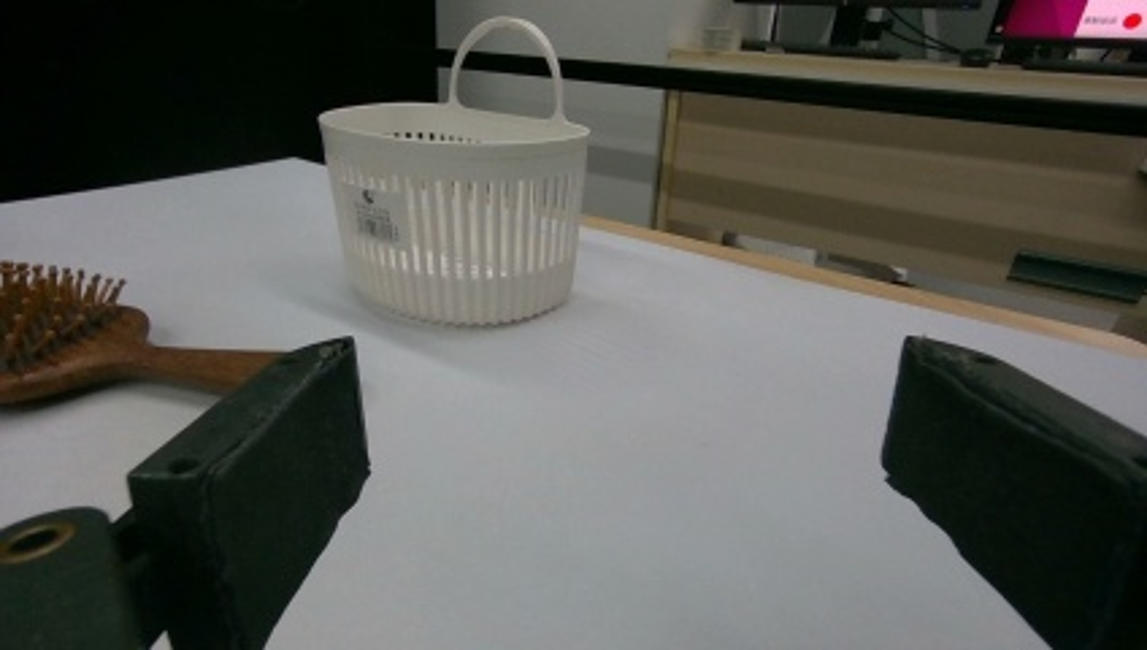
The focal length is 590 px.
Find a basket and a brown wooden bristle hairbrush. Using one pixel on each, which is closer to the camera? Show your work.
Basket: at (455, 177), depth ≈ 28.6 cm
Brown wooden bristle hairbrush: at (74, 334), depth ≈ 25.5 cm
Comparison: 25.5 < 28.6
Closer: brown wooden bristle hairbrush
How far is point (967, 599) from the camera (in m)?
0.182
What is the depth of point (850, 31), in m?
1.581
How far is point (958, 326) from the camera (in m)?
0.362
